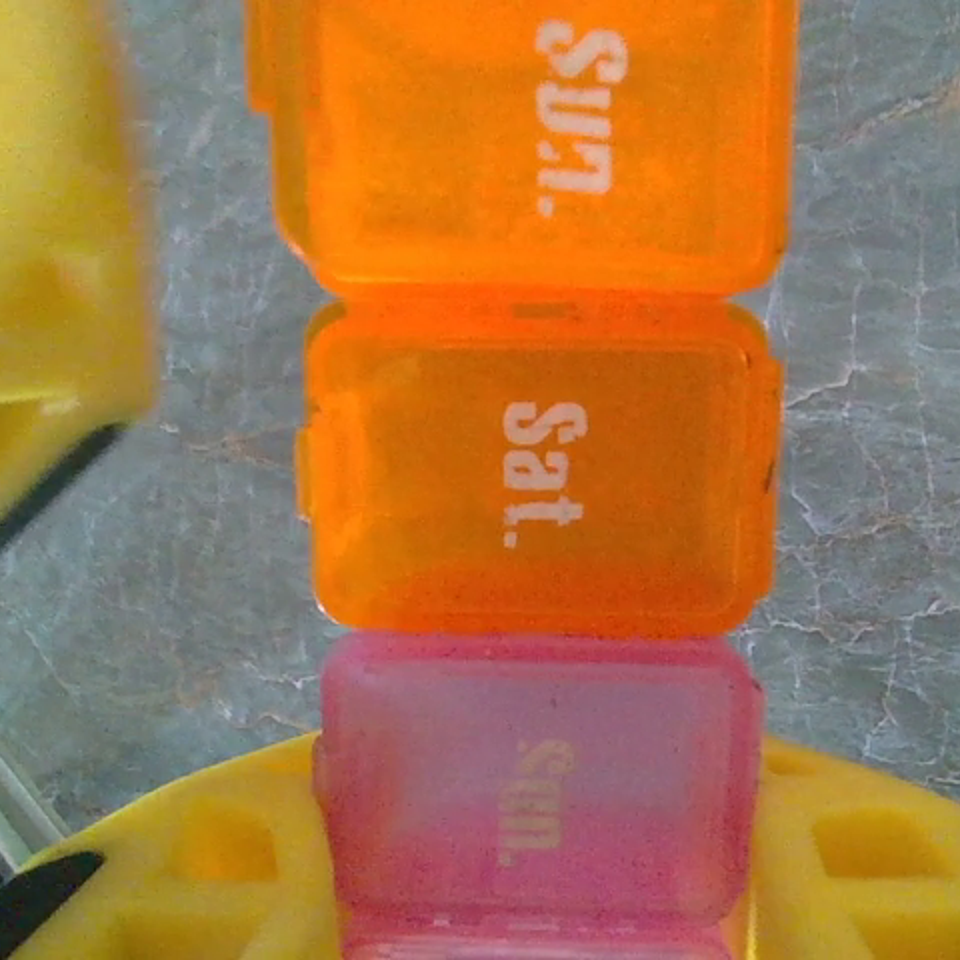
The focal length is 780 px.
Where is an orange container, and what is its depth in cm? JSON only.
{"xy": [519, 469], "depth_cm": 6.6}
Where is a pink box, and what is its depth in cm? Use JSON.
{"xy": [525, 779], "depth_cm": 6.7}
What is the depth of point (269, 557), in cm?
28.9
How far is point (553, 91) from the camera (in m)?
0.06
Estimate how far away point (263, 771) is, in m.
0.08
